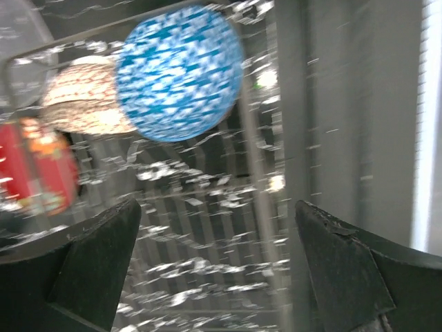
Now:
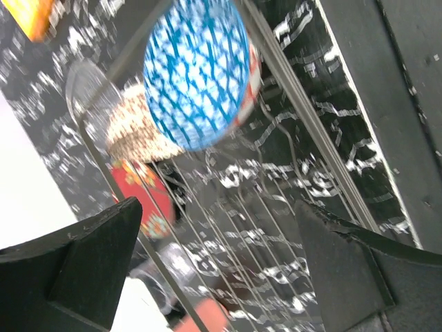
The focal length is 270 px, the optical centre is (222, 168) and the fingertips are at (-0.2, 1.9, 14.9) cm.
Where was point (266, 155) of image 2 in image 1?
[196, 162]
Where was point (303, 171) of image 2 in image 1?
[220, 183]
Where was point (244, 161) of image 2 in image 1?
[174, 161]
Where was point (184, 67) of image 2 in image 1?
[158, 61]
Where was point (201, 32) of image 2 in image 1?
[187, 39]
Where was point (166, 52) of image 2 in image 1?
[148, 42]
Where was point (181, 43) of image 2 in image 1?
[164, 41]
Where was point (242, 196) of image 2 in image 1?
[160, 192]
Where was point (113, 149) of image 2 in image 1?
[43, 109]
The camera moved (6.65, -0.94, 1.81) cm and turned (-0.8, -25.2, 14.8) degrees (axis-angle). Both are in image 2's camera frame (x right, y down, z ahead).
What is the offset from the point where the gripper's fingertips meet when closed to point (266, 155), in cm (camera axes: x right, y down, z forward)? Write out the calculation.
Same point in image 1: (196, 162)
Lens distortion: small
With the camera's turn undone = (196, 162) rotated by (0.8, 25.2, -14.8) degrees = (316, 149)
Disparity in x = 316 − 266 = 50 px
Pixels from centre = 316 − 222 = 94 px
Depth = (focal length × move right − pixels from centre × move ahead) / disparity = (270 × 6.65 − 94 × 1.81) / 50 = (1795.5 − 170.14) / 50 = 1625.36 / 50 = 32.5 cm
Right of the camera = (x − centre x) × depth / focal length = (266 − 222) × 32.5 / 270 = 5.3 cm
Down from the camera = (y − centre y) × depth / focal length = (155 − 168) × 32.5 / 270 = -1.6 cm
From the fingertips = (right, down, depth) − fingertips = (5.3, -1.6, 32.5) − (-0.2, 1.9, 14.9) = (5.5, -3.5, 17.6) cm
Between the fingers? no
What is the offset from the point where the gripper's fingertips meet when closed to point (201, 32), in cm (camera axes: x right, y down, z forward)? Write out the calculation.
Same point in image 1: (187, 39)
Lens distortion: small
With the camera's turn undone = (187, 39) rotated by (0.8, 25.2, -14.8) degrees = (273, 30)
Disparity in x = 273 − 201 = 72 px
Pixels from centre = 273 − 222 = 51 px
Depth = (focal length × move right − pixels from centre × move ahead) / disparity = (270 × 6.65 − 51 × 1.81) / 72 = (1795.5 − 92.31) / 72 = 1703.19 / 72 = 23.7 cm
Right of the camera = (x − centre x) × depth / focal length = (201 − 222) × 23.7 / 270 = -1.8 cm
Down from the camera = (y − centre y) × depth / focal length = (32 − 168) × 23.7 / 270 = -11.9 cm
From the fingertips = (right, down, depth) − fingertips = (-1.8, -11.9, 23.7) − (-0.2, 1.9, 14.9) = (-1.6, -13.8, 8.8) cm
Between the fingers? no
